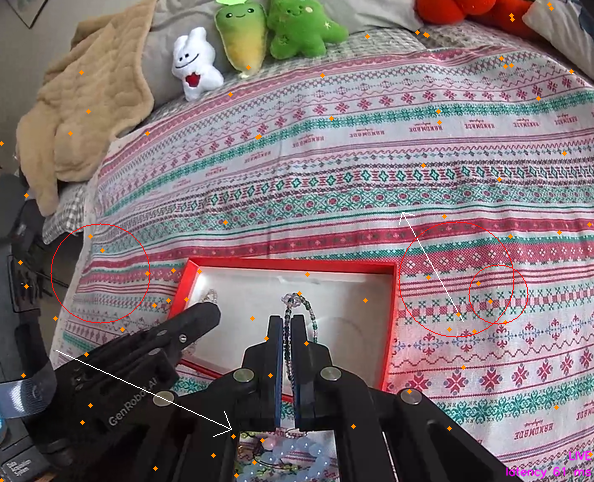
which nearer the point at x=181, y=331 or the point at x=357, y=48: The point at x=181, y=331.
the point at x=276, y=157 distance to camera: 317 millimeters.
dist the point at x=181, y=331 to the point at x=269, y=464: 136 millimeters.
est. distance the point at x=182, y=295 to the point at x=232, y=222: 107 millimeters.
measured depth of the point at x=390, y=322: 138 millimeters.
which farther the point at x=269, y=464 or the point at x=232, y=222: The point at x=232, y=222.
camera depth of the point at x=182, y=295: 218 millimeters.
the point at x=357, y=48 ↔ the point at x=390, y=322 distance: 527 millimeters.
